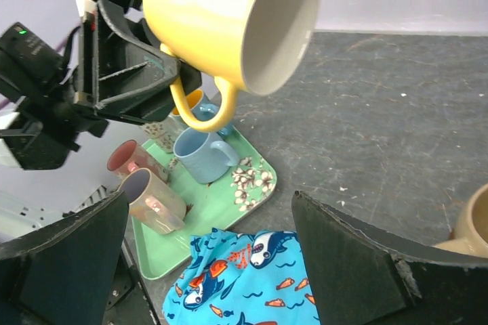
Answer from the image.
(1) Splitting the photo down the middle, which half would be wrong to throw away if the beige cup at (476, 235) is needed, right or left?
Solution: right
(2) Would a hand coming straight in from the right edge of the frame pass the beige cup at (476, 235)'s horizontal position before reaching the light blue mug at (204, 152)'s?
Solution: yes
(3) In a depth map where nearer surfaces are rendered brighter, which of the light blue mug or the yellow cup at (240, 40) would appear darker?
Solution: the light blue mug
